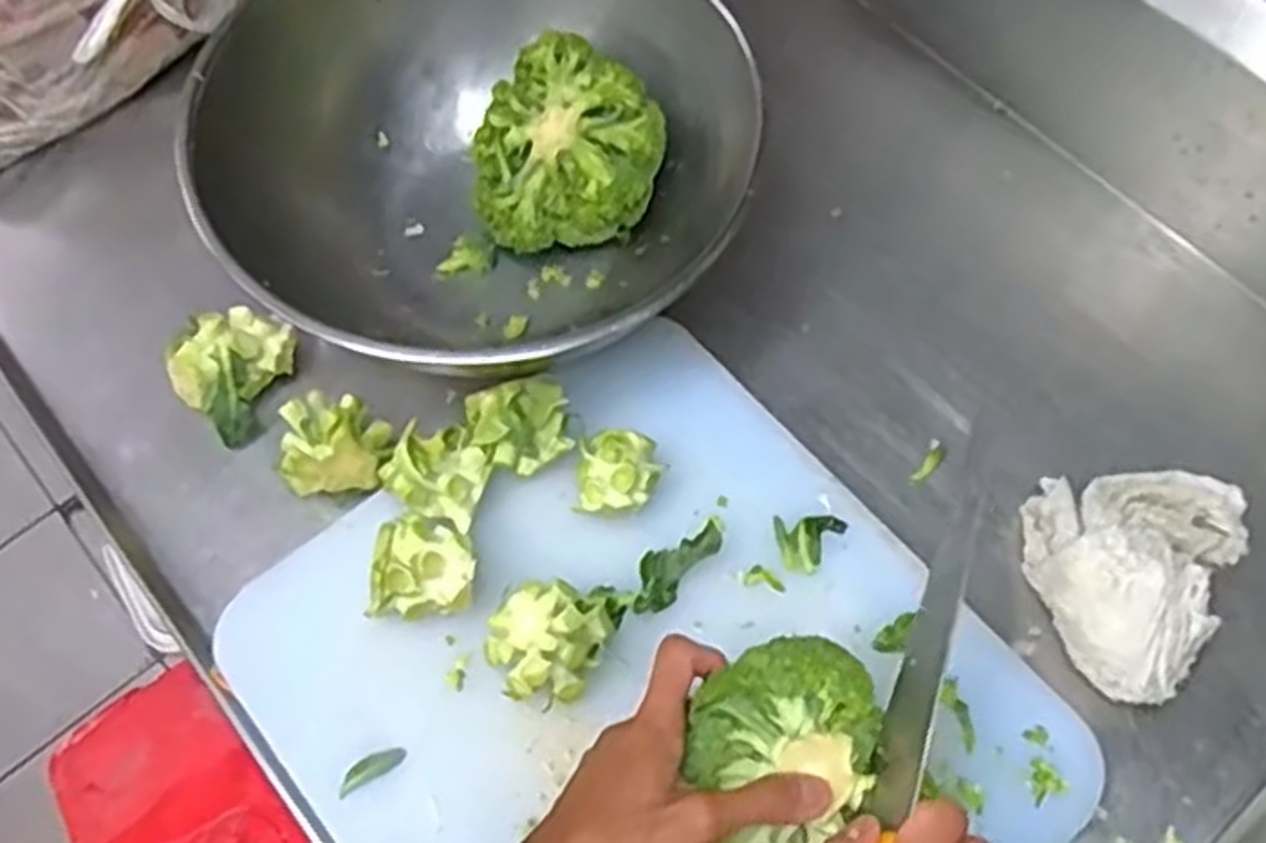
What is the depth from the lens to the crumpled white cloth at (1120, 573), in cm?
61.6
